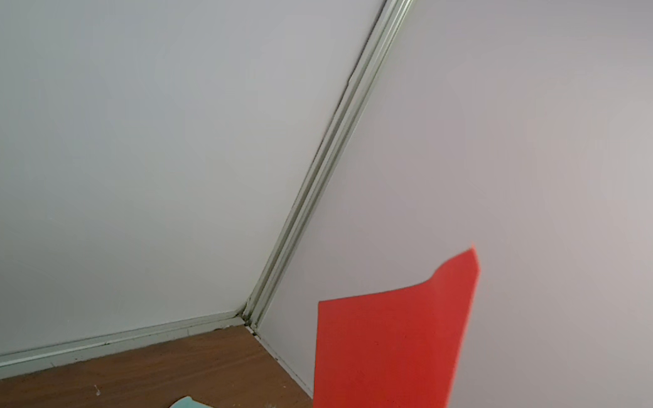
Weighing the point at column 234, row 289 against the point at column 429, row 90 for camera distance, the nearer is the point at column 429, row 90.
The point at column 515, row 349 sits 60.0 centimetres from the camera.
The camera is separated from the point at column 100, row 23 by 53.8 centimetres.
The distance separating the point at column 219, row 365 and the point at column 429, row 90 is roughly 57.3 centimetres.
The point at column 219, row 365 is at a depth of 77.8 centimetres.
